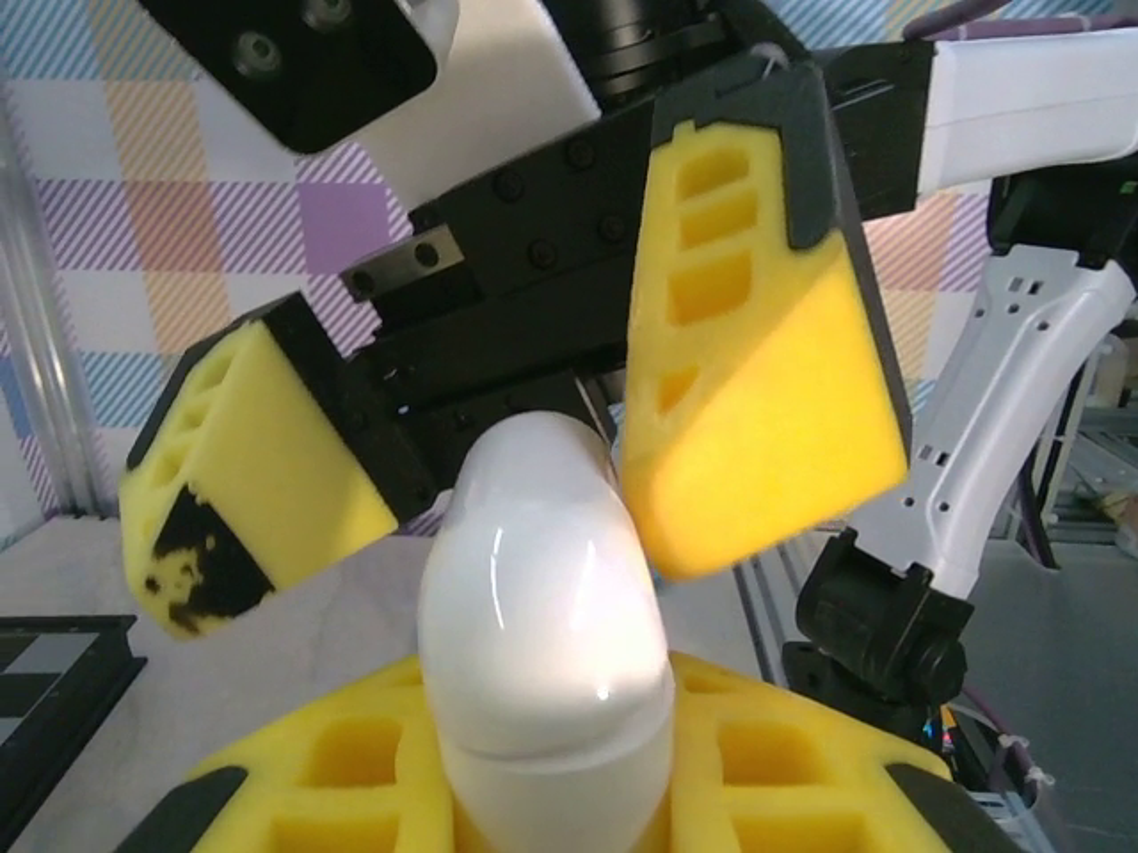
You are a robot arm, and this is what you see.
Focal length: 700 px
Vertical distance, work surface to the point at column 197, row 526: 31.2 centimetres
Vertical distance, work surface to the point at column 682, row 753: 32.2 centimetres
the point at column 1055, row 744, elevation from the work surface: 0.0 centimetres
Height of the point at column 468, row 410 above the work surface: 31.4 centimetres
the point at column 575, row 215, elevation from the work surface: 36.0 centimetres
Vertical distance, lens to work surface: 37.4 centimetres
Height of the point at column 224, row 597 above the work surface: 30.0 centimetres
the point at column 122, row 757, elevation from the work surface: 0.0 centimetres
